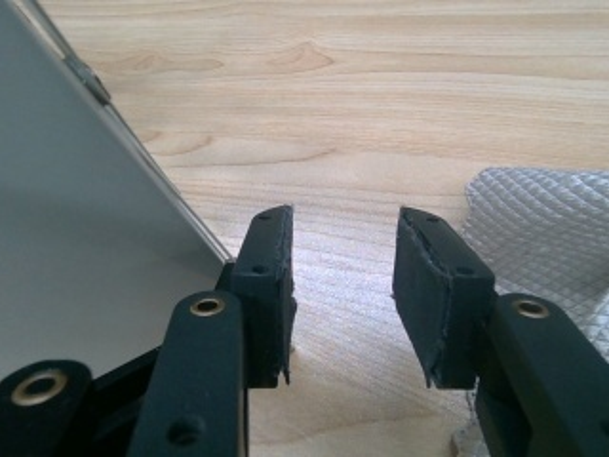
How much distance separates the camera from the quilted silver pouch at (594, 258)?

10.9 cm

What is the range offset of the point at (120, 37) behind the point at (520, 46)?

9.2 cm

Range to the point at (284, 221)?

9.4 cm

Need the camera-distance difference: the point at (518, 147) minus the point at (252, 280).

9.1 cm

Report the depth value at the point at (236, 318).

6.6 cm

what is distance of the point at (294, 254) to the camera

16.1 cm

